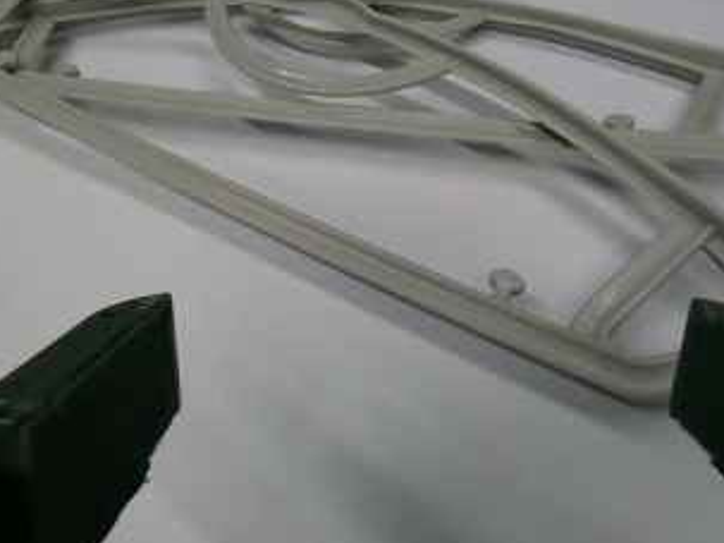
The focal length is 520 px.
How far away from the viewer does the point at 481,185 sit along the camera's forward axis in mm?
187

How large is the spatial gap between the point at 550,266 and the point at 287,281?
85mm

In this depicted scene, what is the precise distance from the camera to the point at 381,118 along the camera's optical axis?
0.638ft

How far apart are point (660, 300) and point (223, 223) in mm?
146

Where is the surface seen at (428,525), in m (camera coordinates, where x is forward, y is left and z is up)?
(0.126, -0.016, -0.062)

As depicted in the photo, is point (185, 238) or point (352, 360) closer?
point (352, 360)

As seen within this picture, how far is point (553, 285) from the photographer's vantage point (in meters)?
0.16

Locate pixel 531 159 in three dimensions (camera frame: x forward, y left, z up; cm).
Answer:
(19.2, -6.3, 4.2)

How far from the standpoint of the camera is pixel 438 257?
17.1cm

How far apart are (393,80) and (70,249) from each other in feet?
0.46

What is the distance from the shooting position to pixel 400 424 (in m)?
0.14

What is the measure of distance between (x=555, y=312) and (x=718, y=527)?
0.07m

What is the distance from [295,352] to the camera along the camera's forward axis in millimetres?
156

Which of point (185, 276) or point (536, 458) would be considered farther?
point (185, 276)

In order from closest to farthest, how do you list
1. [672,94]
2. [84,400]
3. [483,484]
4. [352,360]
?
[84,400], [483,484], [352,360], [672,94]

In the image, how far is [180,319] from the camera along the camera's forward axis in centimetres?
16.7

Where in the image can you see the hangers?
(402, 178)

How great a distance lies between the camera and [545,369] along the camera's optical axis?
14.6 cm

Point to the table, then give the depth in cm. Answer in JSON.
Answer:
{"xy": [225, 441], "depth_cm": 14.3}
